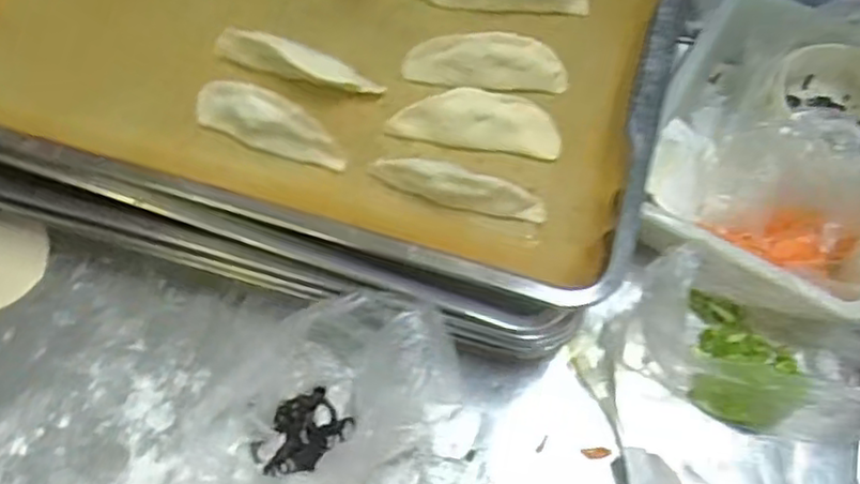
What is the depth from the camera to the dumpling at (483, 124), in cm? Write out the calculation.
Edges: (386, 120), (561, 145)
Actual size parallel to the image plane ≈ 12.8 cm
Apparent size = √((561 - 386)² + (145 - 120)²) = 177 px
Focal length ≈ 720 px
Depth = focal length × actual size / apparent size = 720 × 12.8 / 177 = 52.1 cm
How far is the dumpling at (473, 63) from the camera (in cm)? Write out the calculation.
Edges: (404, 57), (566, 70)
Actual size parallel to the image plane ≈ 12.3 cm
Apparent size = √((566 - 404)² + (70 - 57)²) = 163 px
Depth = focal length × actual size / apparent size = 720 × 12.3 / 163 = 54.3 cm
